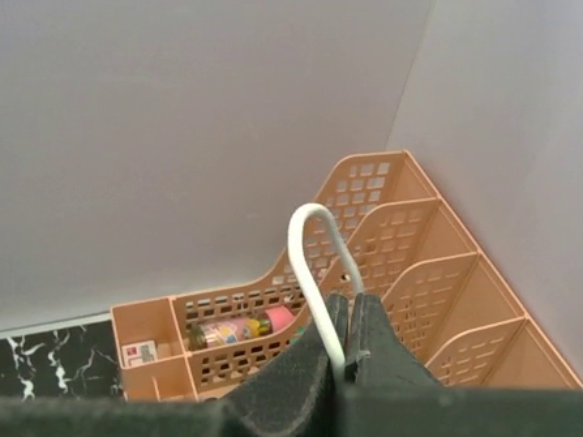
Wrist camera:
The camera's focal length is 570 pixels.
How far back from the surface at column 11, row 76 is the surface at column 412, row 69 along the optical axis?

Looks like 103 millimeters.

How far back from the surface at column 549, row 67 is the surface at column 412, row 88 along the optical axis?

Looks like 214 millimeters.

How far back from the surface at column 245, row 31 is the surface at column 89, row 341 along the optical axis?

Looks like 144 millimeters.

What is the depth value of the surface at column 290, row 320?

Around 716 millimeters.

